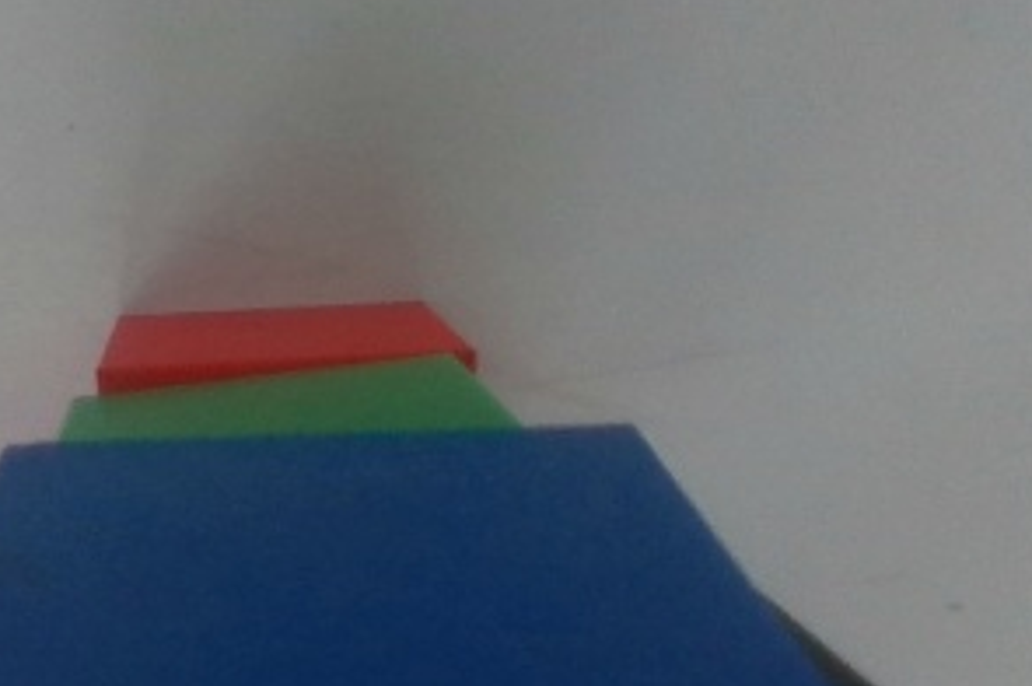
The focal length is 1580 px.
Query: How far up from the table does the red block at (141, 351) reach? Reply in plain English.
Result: It stands 1.6 cm high.
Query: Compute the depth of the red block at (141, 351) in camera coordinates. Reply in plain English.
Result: Its depth is about 24.6 cm.
